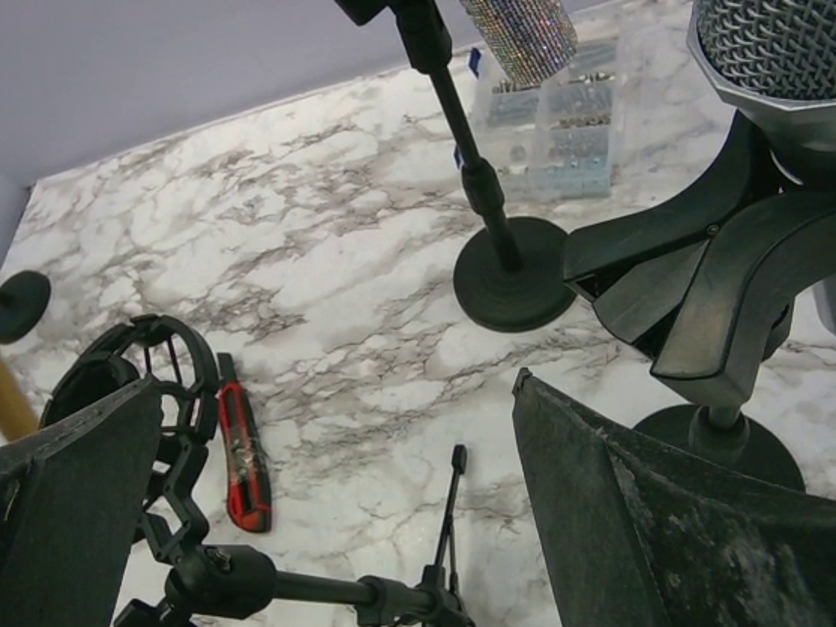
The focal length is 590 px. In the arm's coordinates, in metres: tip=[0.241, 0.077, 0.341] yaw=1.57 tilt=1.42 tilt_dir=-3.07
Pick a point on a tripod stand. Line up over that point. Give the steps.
Tripod stand: pixel (296, 591)
Spot straight below the gripper: (545, 559)
Offset right in the picture ≈ -0.063 m
Offset up in the picture ≈ -0.036 m
Picture right, in the arm's axes = (cos(yaw), sin(yaw)) = (cos(1.57), sin(1.57)) = (0.001, 1.000)
Picture up, in the arm's axes = (-sin(yaw), cos(yaw)) = (-1.000, 0.001)
Move = offset right × picture right + offset up × picture up = -0.063 × (0.001, 1.000) + (-0.036) × (-1.000, 0.001) = (0.036, -0.063) m
New position = tip + move = (0.241, 0.077) + (0.036, -0.063) = (0.277, 0.014) m
Distance to move = √(0.036² + (-0.063)²) = 0.073 m
Lined up to begin with (within 0.02 m)? 0.073 ≥ 0.02, so no
